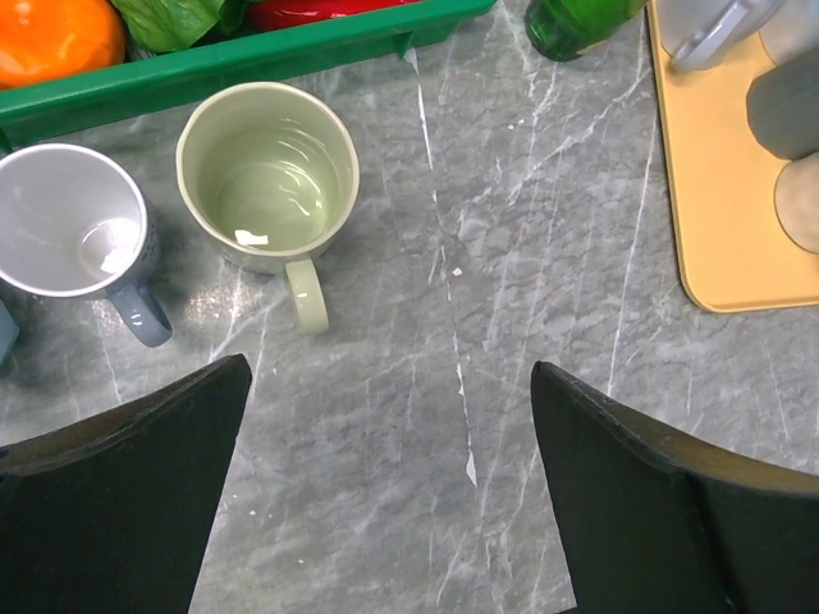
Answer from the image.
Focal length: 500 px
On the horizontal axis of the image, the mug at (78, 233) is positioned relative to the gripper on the left.
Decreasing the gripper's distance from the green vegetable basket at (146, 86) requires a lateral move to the left.
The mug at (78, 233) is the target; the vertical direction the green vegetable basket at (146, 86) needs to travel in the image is down.
